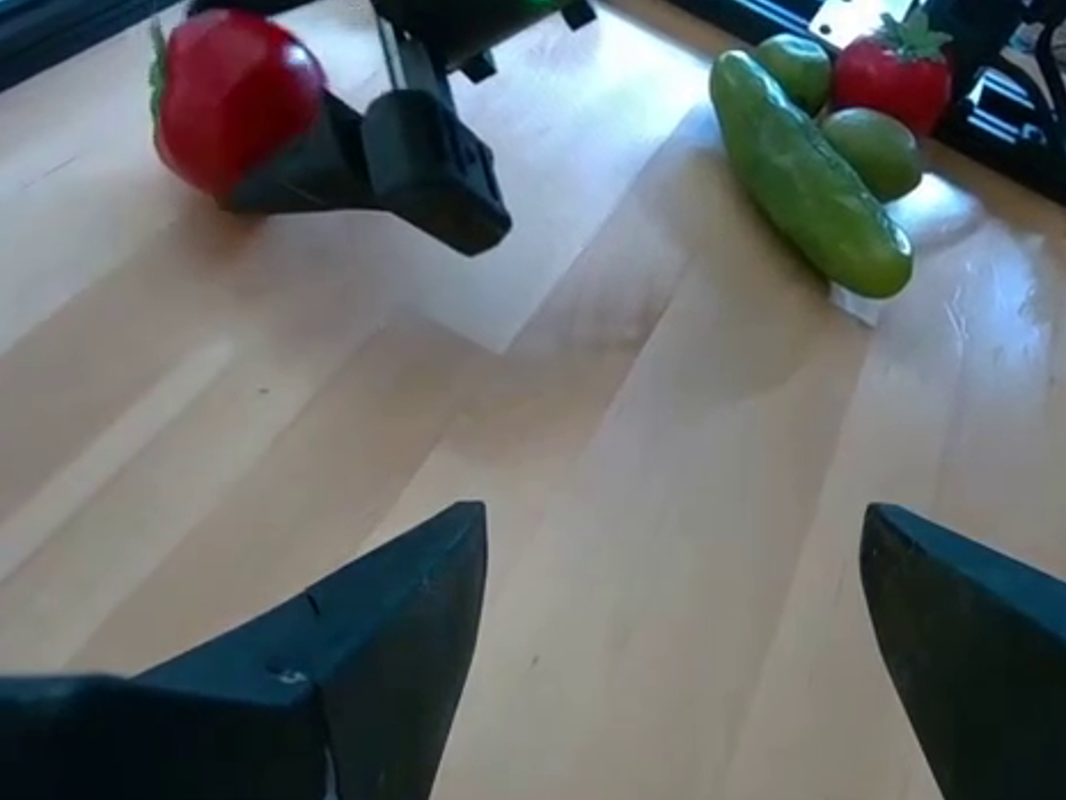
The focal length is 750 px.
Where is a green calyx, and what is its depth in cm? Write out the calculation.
Pixel: (908, 35)
Edges: (881, 35), (947, 35)
Apparent size = 947 - 881 = 66 px
True size: about 3.7 cm
Depth = focal length * true size / apparent size = 750 * 3.7 / 66 = 42.0 cm
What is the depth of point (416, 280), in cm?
31.4
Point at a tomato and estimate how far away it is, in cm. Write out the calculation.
Pixel: (237, 72)
Edges: (154, 103), (319, 103)
Apparent size = 319 - 154 = 165 px
True size: about 5.6 cm
Depth = focal length * true size / apparent size = 750 * 5.6 / 165 = 25.5 cm
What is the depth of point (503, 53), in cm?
41.4
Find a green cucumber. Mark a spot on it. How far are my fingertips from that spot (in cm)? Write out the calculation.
Where the fingertips would meet: pixel (675, 540), depth: about 11.0 cm
Green cucumber: pixel (808, 189), depth: about 36.3 cm
Ahead = object depth - fingertip depth = 36.3 - 11.0 = 25.3 cm
Right of the fingertips: about 8.8 cm
Down from the fingertips: about -12.8 cm
Distance = sqrt(ahead^2 + right^2 + down^2) = sqrt(25.3^2 + 8.8^2 + (-12.8)^2) = 29.7 cm
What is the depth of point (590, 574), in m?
0.26
